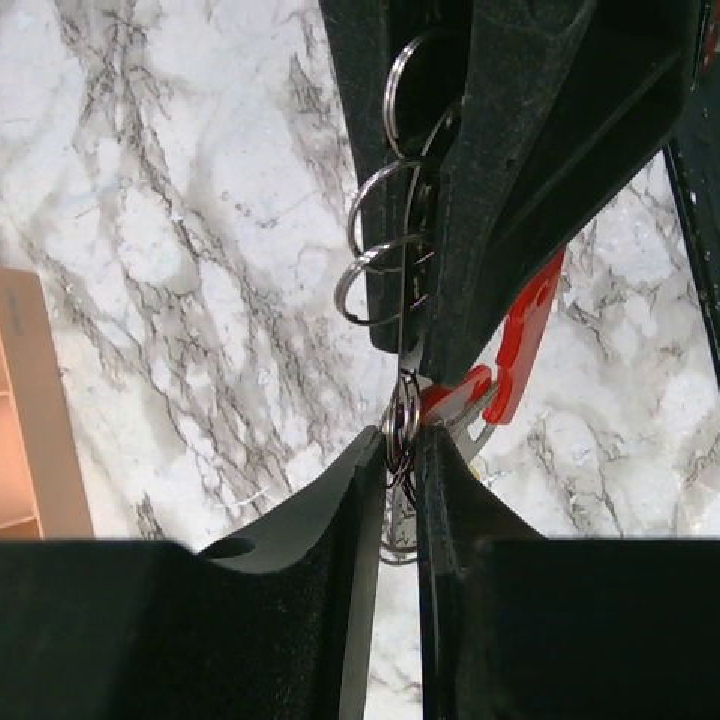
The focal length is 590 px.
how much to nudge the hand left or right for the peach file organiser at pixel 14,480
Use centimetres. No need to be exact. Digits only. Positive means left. +27
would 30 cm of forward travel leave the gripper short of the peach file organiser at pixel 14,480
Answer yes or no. no
